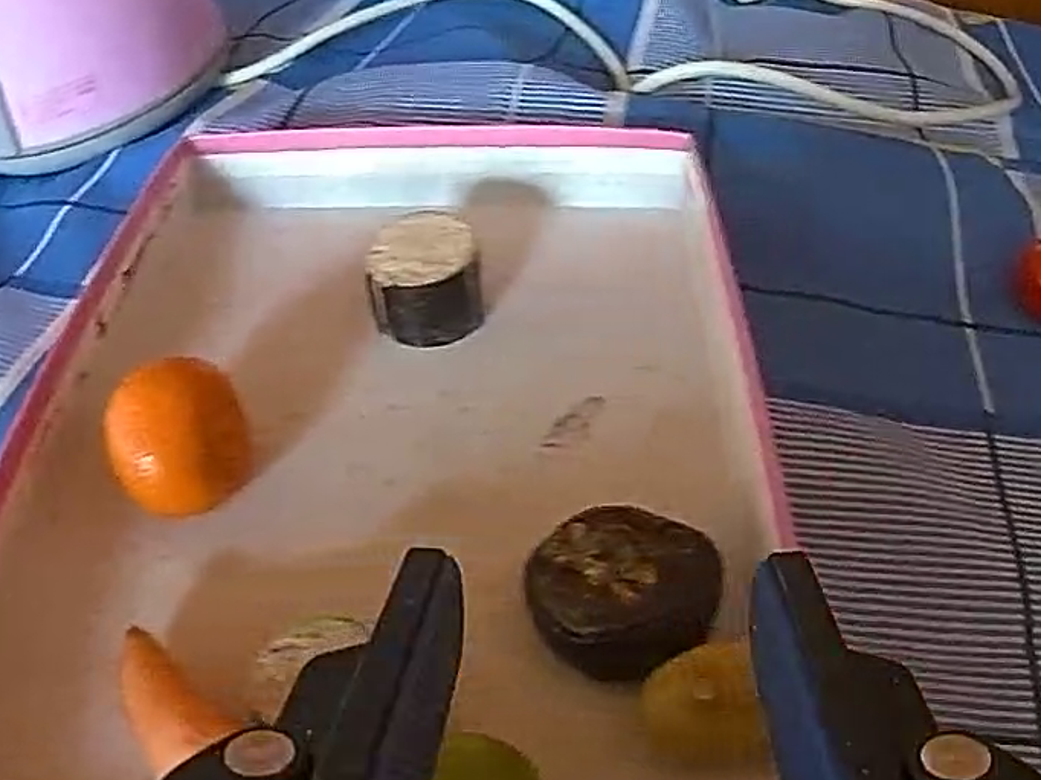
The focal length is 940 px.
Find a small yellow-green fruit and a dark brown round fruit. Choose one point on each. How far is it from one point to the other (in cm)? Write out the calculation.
Small yellow-green fruit: pixel (702, 701), depth ≈ 16.8 cm
Dark brown round fruit: pixel (623, 589), depth ≈ 18.7 cm
Gap in the image plane ≈ 2.3 cm
Depth gap = 18.7 - 16.8 = 1.9 cm
Distance = sqrt(gap in the image plane^2 + depth gap^2) = sqrt(2.3^2 + 1.9^2) = 3.0 cm
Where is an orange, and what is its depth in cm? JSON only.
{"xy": [173, 434], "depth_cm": 20.0}
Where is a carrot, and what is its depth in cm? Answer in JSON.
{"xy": [173, 712], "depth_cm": 15.8}
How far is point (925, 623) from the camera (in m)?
0.209
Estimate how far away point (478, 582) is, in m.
0.212
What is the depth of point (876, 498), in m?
0.237
